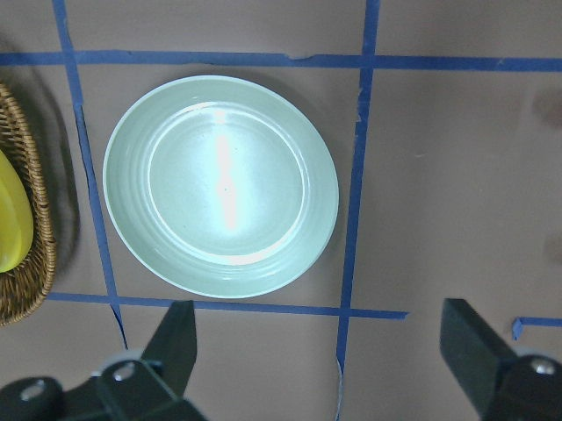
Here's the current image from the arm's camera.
Measured across, the plate at (x=221, y=180) comes to 19.5 centimeters.
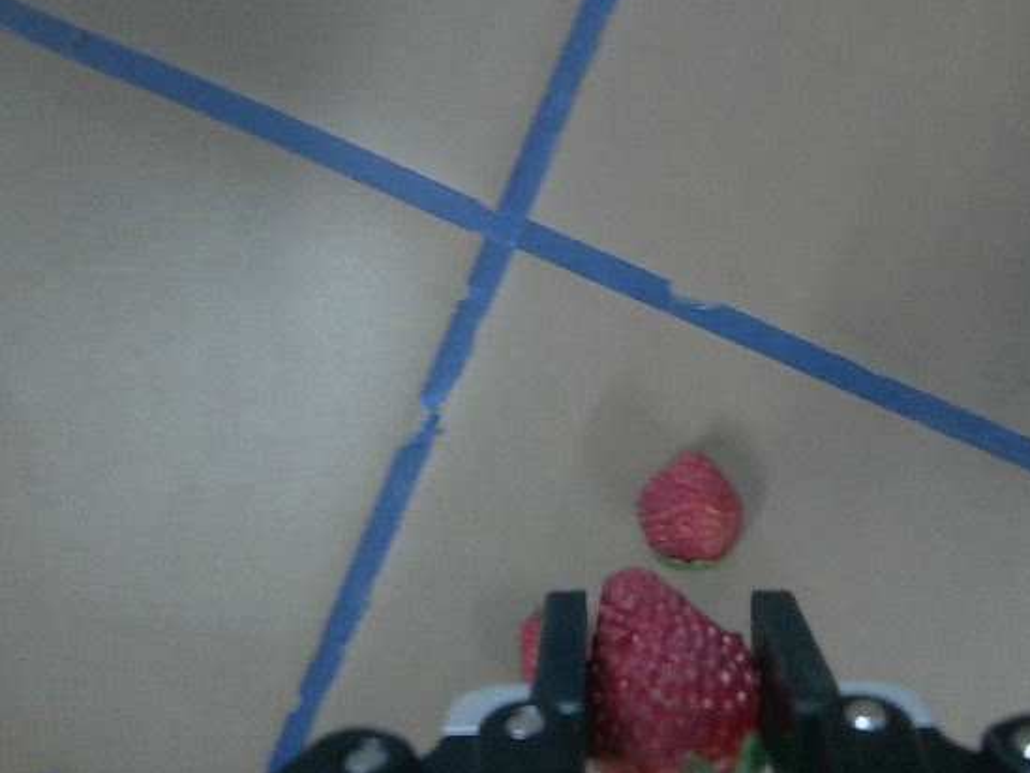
Measured across, the strawberry at (x=689, y=509) comes to 2.9 centimeters.
